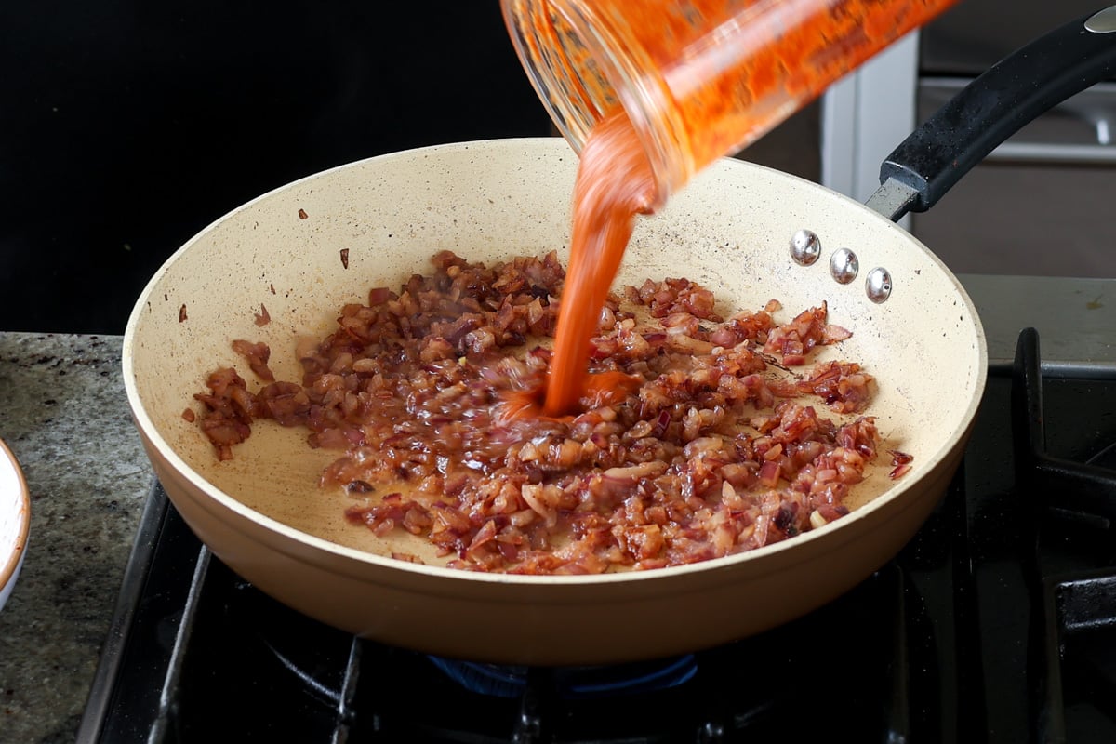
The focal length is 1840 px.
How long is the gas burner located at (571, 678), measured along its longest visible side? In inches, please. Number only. 3.4
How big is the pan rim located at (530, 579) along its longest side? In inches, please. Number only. 10.5
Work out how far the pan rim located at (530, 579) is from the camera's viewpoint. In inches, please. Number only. 21.9
